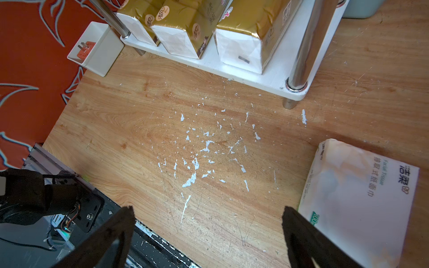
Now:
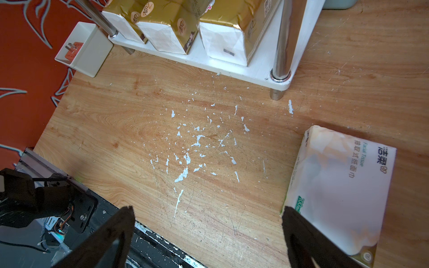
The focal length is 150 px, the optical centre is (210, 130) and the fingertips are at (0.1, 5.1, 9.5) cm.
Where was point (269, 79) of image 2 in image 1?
[284, 88]
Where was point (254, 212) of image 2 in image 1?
[263, 224]
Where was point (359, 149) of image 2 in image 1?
[379, 167]
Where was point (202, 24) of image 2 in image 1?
[219, 31]
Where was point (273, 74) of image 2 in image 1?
[288, 83]
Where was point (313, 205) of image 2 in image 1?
[328, 222]
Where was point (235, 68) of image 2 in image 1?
[249, 75]
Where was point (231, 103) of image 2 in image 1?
[242, 109]
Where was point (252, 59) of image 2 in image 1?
[267, 67]
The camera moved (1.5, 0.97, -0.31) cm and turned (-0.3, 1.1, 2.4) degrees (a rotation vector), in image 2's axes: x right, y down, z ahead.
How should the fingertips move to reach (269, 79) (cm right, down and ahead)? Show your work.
Same point in image 1: (284, 88)
Lens distortion: small
With the camera's turn undone = (284, 88) rotated by (0.3, -1.1, -2.4) degrees = (279, 85)
Disparity in x = 279 − 269 = 10 px
Pixels from centre = 279 − 210 = 69 px
Depth = (focal length × move right − pixels from centre × move ahead) ÷ disparity = (150 × 1.5 − 69 × (-0.31)) ÷ 10 = (225 − (-21.39)) ÷ 10 = 246.39 ÷ 10 = 24.6 cm
Right of the camera ≈ 9.7 cm
Down from the camera ≈ -7.9 cm
Offset = (right, down, depth) − fingertips = (9.7, -7.9, 24.6) − (0.1, 5.1, 9.5) = (9.6, -13.0, 15.1) cm
Between the fingers? no
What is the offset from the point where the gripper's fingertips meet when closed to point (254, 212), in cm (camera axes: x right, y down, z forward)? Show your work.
Same point in image 1: (263, 224)
Lens distortion: small
With the camera's turn undone = (263, 224) rotated by (0.3, -1.1, -2.4) degrees = (263, 220)
Disparity in x = 263 − 254 = 9 px, too small to triangulate
Depth by eye ≈ 25.3 cm
Right of the camera ≈ 7.5 cm
Down from the camera ≈ 12.9 cm
Offset = (right, down, depth) − fingertips = (7.5, 12.9, 25.3) − (0.1, 5.1, 9.5) = (7.4, 7.8, 15.8) cm
Between the fingers? no
